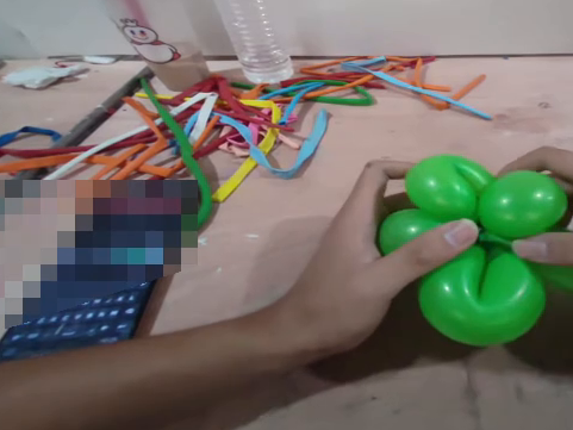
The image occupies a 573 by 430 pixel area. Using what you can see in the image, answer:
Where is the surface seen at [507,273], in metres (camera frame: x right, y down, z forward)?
(0.103, 0.039, 0.178)

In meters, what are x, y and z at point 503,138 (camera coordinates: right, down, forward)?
(0.214, -0.094, 0.342)

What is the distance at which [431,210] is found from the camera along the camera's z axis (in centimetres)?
19.8

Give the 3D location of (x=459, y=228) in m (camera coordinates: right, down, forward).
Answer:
(0.079, 0.011, 0.175)

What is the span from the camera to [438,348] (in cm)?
24.7

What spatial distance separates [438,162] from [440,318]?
0.325 feet

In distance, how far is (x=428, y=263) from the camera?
0.180 meters

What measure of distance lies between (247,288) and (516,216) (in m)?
0.195

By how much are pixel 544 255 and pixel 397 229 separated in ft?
0.252

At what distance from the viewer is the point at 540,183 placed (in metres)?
0.175

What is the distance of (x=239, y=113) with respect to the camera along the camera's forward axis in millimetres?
430

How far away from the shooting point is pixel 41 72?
0.565 m

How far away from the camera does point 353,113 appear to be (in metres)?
0.416

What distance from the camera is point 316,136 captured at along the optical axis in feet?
1.308

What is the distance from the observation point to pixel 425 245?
0.589ft
